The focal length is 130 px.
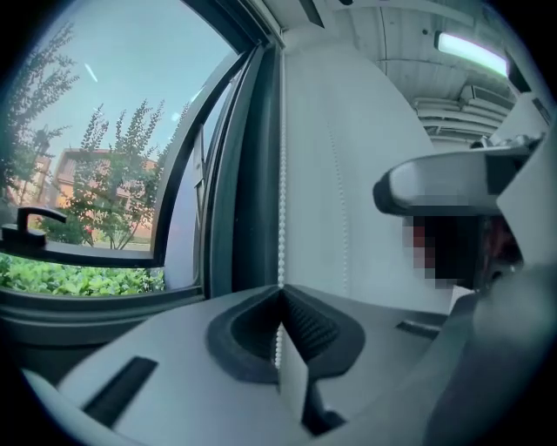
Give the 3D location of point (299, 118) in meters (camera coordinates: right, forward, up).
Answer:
(0.038, 0.205, 0.191)

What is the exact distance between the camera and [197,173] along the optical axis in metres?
0.204

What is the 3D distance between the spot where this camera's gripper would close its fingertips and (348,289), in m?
0.087

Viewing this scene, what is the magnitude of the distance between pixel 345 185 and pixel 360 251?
0.276ft

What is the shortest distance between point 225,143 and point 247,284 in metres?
0.184

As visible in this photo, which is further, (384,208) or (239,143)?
(239,143)

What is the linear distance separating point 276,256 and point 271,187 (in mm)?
93

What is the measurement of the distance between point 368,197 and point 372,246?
0.059m

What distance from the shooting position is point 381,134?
5.34 inches

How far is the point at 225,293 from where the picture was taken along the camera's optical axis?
0.135 m

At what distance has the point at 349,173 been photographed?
0.155m

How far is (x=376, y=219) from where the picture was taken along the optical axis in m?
0.133

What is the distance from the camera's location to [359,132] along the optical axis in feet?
0.501

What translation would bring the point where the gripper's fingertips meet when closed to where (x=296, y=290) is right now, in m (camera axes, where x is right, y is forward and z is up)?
(0.006, -0.012, -0.002)

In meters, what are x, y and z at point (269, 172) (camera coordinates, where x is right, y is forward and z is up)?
(-0.014, 0.176, 0.070)

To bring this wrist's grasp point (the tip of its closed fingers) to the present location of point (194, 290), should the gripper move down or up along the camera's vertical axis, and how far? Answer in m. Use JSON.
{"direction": "down", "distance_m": 0.023}

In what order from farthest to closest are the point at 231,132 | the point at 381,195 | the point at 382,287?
the point at 231,132, the point at 382,287, the point at 381,195

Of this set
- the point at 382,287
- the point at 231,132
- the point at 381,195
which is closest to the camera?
the point at 381,195

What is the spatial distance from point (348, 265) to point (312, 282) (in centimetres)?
5.0

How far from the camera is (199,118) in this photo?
245mm

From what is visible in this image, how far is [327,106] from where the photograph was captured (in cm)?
18.2

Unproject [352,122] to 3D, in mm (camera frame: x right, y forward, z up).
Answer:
(113, 158, 154)

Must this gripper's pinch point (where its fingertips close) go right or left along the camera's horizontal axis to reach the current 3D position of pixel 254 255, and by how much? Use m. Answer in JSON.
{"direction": "left", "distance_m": 0.039}

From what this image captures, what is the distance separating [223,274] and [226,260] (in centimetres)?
1.7

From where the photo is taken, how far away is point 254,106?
205mm

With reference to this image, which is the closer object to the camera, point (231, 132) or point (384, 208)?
point (384, 208)
